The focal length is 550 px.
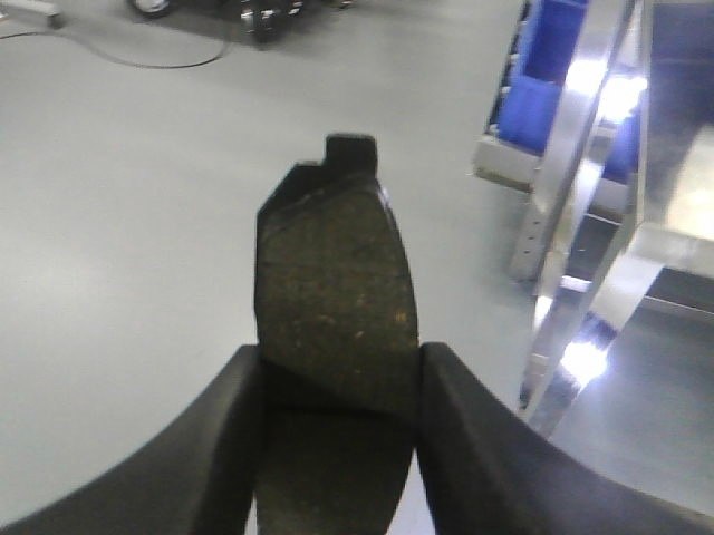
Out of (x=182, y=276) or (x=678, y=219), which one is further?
(x=182, y=276)

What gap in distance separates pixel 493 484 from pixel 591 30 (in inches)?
40.49

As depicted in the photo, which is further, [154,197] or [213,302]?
[154,197]

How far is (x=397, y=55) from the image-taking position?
85.67 inches

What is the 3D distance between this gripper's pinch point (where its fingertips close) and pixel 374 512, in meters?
0.029

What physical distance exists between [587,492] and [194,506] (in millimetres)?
48

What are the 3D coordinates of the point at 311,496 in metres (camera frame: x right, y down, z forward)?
(-0.007, 0.055, 0.122)

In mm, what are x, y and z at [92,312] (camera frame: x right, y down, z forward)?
(-594, 160, 1320)

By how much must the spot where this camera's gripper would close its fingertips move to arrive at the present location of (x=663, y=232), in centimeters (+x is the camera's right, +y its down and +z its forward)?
(28.1, -4.2, 36.3)

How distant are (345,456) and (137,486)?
0.196 ft

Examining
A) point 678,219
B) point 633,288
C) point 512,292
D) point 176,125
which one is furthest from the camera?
point 176,125

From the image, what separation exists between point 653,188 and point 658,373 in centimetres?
86.4

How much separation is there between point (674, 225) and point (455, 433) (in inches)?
18.60

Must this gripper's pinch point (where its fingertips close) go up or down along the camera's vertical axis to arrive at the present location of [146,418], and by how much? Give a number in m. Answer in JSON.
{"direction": "down", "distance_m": 0.328}

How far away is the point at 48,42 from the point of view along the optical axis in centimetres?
212.1

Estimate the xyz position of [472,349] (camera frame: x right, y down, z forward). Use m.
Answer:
(0.300, 0.239, 1.264)

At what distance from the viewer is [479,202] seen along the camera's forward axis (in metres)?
1.602

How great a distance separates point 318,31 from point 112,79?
85.9 centimetres

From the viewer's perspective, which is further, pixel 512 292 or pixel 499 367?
pixel 512 292

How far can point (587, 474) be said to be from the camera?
0.075m

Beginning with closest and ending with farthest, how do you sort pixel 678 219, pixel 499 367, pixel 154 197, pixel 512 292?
pixel 678 219 < pixel 499 367 < pixel 512 292 < pixel 154 197

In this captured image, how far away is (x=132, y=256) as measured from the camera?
1.436 metres

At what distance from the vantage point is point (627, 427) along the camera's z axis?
113.2 centimetres

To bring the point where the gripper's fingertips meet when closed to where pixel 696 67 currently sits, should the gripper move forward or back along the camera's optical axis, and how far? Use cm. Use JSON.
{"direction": "forward", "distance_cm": 49.8}

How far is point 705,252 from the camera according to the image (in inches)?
18.10

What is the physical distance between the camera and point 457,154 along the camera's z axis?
1.743 meters

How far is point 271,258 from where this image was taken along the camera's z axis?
11.1 cm
